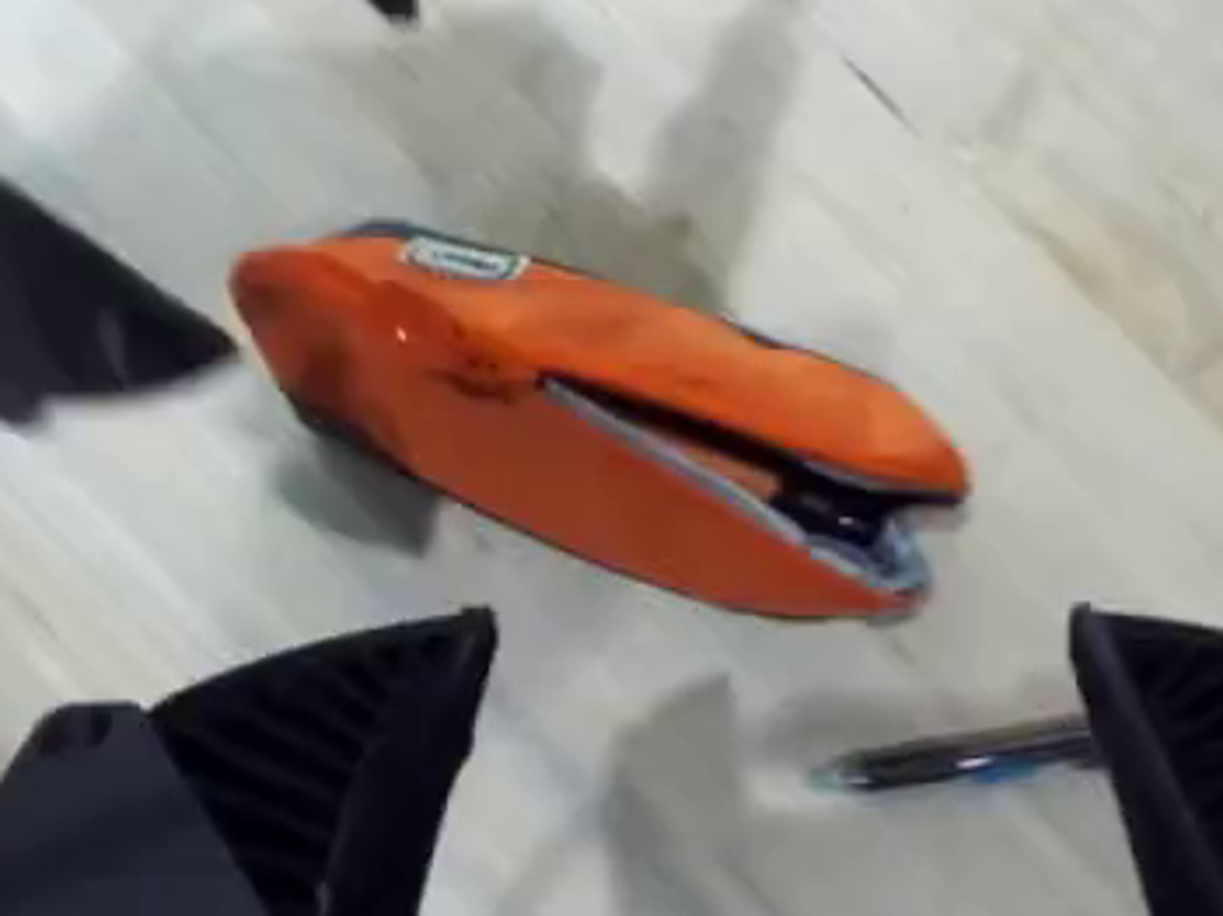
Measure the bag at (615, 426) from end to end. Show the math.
True size ≈ 22.0 cm
Edges: (229, 286), (909, 533)
Apparent size = √((909 - 229)² + (533 - 286)²) = 723 px
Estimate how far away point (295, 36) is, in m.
0.460
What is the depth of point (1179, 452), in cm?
44.4
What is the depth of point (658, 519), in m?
0.376
